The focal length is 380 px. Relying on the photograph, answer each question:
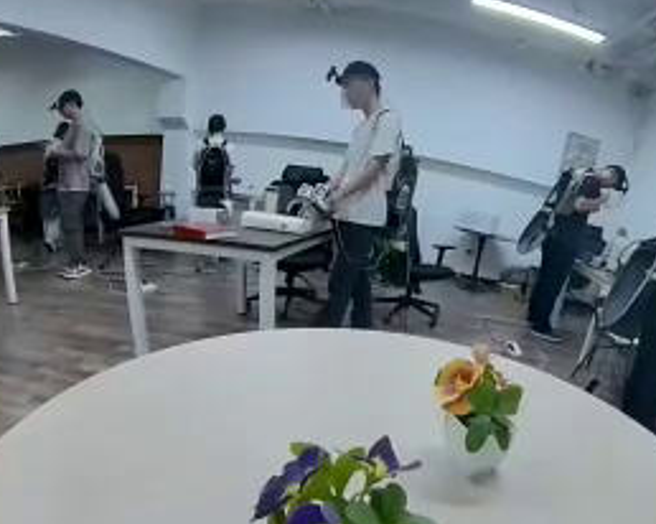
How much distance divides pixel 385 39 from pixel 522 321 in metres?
3.76

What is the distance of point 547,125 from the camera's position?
4.42m

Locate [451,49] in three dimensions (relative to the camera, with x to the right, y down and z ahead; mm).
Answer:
(1282, -2657, 4582)

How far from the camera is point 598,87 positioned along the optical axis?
13.687ft

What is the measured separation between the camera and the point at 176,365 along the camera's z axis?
2.185 ft

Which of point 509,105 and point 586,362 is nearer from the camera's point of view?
point 586,362

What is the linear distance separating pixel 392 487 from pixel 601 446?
0.43 metres

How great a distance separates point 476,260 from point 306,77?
3112 millimetres

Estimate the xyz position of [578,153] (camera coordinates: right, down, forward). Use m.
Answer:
(2.997, -1.589, 4.346)

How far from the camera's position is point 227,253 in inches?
69.05

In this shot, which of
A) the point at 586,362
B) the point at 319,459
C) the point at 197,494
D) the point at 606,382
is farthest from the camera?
the point at 586,362

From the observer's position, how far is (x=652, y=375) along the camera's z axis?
138.0cm

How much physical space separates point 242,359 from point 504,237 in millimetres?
4517

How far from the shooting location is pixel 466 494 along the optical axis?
13.77 inches

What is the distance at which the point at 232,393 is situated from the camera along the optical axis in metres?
0.58

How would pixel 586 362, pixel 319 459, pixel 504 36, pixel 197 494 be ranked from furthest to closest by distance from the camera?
pixel 504 36, pixel 586 362, pixel 197 494, pixel 319 459

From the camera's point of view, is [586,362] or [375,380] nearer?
[375,380]

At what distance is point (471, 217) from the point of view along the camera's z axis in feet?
15.75

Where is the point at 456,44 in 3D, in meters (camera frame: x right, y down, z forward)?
(1.332, -2.728, 4.559)

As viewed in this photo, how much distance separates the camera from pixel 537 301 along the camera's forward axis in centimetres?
329.7

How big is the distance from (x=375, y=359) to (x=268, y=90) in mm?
5085

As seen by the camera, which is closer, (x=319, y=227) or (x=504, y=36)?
(x=319, y=227)

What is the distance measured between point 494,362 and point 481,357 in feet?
1.24
